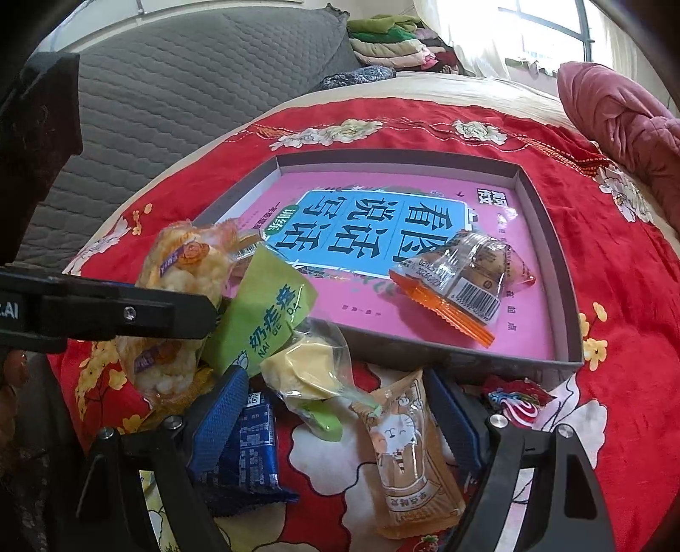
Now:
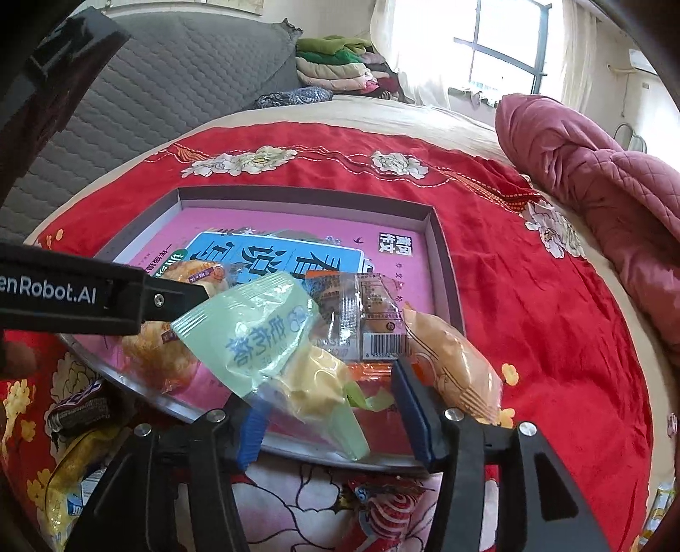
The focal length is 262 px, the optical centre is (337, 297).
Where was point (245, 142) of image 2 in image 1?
[325, 117]
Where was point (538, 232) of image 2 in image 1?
[611, 194]
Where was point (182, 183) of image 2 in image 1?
[274, 154]
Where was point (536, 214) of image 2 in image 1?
[607, 178]
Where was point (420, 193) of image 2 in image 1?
[503, 156]
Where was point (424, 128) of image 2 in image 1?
[491, 99]
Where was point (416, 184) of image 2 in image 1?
[499, 148]
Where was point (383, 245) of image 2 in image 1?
[482, 198]
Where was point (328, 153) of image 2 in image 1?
[412, 122]
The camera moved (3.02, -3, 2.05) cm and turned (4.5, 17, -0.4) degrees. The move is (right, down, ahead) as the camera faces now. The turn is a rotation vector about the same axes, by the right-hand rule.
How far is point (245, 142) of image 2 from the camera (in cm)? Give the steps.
In image 1: (325, 117)
Lens distortion: too large to triangulate
Estimated depth ≈ 45.4 cm
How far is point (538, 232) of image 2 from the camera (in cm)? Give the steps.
In image 1: (611, 194)
Lens distortion: too large to triangulate
Estimated depth ≈ 27.7 cm
